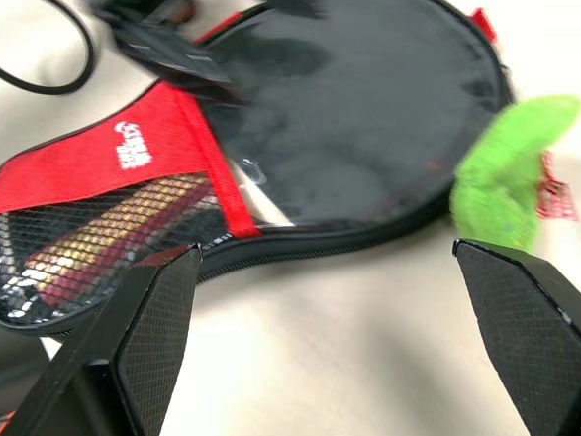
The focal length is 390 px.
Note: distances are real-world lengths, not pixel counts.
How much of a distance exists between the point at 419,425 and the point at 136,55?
209 millimetres

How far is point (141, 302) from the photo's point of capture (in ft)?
0.224

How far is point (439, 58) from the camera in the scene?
210 millimetres

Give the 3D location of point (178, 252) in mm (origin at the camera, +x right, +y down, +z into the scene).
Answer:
(-26, 8, 91)

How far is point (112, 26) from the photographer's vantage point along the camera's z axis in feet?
0.625

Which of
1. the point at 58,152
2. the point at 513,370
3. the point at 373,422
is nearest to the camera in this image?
the point at 513,370

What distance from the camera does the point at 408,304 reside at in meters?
0.175

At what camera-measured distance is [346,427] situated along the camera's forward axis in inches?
6.23

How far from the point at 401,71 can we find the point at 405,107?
24 millimetres

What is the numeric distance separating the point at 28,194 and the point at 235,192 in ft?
0.367

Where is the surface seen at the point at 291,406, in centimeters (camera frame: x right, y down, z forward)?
(0.0, 7.9, 16.3)

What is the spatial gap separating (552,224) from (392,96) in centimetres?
9.9

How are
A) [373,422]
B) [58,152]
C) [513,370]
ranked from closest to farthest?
[513,370]
[373,422]
[58,152]

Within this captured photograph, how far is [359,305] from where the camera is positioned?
0.177 metres

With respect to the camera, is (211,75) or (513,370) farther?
(211,75)

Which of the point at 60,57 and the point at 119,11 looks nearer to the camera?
the point at 119,11

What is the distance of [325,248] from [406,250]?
0.129 feet

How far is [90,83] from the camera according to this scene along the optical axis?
253 millimetres

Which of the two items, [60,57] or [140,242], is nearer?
[140,242]

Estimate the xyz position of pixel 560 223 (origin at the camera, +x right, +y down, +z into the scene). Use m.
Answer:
(0.127, 0.003, 0.184)

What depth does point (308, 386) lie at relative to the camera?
0.544 ft

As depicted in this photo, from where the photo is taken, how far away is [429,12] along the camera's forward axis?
226 millimetres

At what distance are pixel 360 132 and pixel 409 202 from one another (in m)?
0.044
